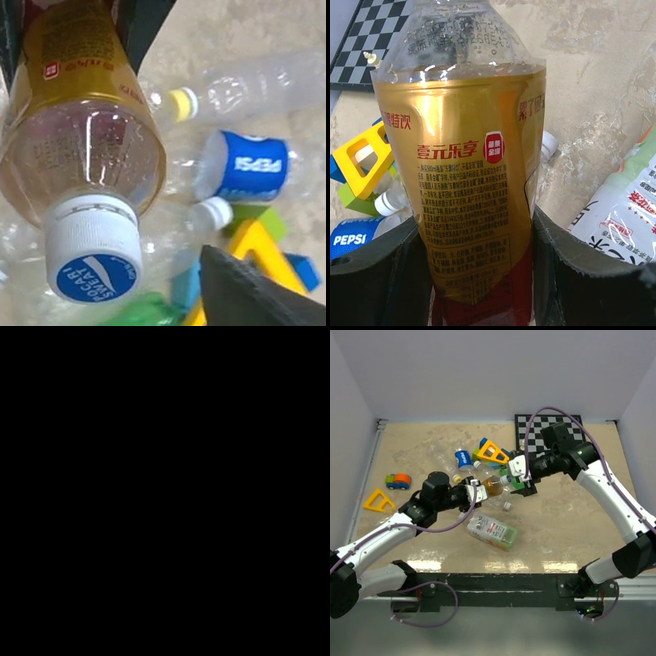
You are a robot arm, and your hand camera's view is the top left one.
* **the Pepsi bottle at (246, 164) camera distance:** 47.2 centimetres.
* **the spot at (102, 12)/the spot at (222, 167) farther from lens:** The spot at (222, 167).
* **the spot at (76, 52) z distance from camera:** 18.2 centimetres.
